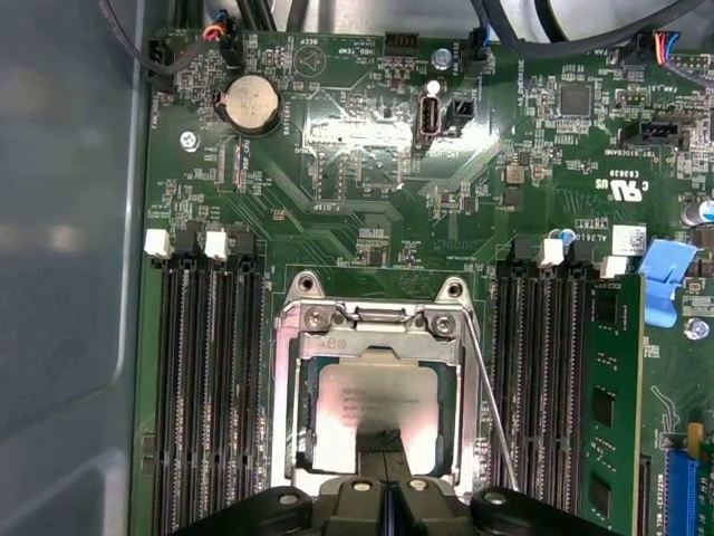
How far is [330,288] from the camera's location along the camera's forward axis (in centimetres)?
16.6

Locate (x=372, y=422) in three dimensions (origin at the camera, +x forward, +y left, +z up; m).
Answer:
(0.158, -0.006, -0.053)

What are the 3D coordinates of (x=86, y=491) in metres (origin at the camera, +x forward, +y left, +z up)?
(0.144, 0.088, -0.072)

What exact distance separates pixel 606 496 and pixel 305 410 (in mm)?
106

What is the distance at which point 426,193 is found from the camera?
0.549ft

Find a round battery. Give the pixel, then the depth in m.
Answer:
[251, 103], 0.162 m

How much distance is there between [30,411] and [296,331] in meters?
0.081

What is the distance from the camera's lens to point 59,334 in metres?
0.126

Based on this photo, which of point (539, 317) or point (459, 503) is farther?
point (539, 317)

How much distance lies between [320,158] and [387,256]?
45 millimetres

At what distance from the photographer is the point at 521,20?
18.2cm

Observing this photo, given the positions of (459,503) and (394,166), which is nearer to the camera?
(459,503)

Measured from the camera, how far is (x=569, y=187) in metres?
0.168

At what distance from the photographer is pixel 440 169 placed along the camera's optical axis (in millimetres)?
168

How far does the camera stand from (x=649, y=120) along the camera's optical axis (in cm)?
16.8

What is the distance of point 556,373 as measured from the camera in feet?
0.533

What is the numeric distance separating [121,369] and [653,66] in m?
0.230
